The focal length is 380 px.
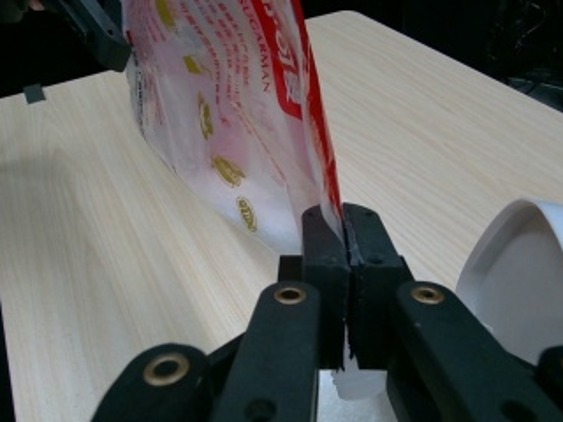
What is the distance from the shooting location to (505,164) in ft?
1.26

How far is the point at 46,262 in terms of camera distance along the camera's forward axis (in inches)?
12.76

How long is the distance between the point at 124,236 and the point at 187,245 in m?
0.06

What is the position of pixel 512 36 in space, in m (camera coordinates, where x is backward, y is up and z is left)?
(-1.598, 0.764, -1.009)

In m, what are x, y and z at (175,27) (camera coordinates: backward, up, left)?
(-0.152, 0.072, 0.041)

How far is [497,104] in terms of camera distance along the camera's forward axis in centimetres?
46.0

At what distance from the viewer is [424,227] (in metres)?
0.33

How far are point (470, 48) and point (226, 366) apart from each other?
5.641 ft

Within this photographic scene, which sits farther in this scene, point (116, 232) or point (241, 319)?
point (116, 232)

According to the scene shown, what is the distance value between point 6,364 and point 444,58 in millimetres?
632

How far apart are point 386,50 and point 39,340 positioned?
1.819 ft

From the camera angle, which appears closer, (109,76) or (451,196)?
(451,196)

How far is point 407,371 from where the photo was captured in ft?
0.23

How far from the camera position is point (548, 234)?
11.5 centimetres

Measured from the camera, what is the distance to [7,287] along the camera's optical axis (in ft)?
1.01

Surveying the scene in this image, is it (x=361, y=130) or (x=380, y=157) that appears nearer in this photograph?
(x=380, y=157)

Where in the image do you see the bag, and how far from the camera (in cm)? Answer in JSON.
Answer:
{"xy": [222, 97], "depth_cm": 14.9}

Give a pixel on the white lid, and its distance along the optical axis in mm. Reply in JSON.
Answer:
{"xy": [539, 291], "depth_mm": 117}

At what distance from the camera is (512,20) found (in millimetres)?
1611
